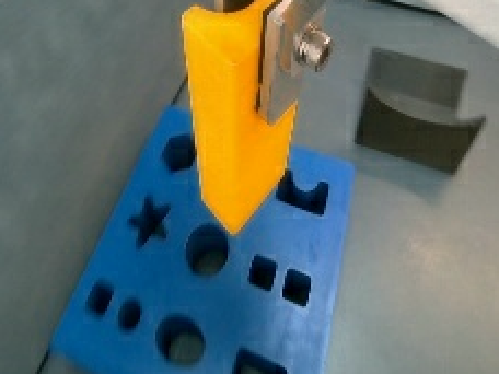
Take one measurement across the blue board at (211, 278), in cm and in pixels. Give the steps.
True size ≈ 22.6 cm
Edge pixels: (100, 243), (331, 316)
Size in the image = √((331 − 100)² + (316 − 243)²) = 242 px
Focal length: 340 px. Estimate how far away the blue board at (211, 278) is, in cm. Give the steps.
Depth = focal length × true size / size in the image = 340 × 22.6 / 242 = 31.8 cm
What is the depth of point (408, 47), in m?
0.510
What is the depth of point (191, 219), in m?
0.348
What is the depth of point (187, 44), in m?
0.135
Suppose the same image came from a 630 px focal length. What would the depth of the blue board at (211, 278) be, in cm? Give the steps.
Depth = focal length × true size / size in the image = 630 × 22.6 / 242 = 58.8 cm
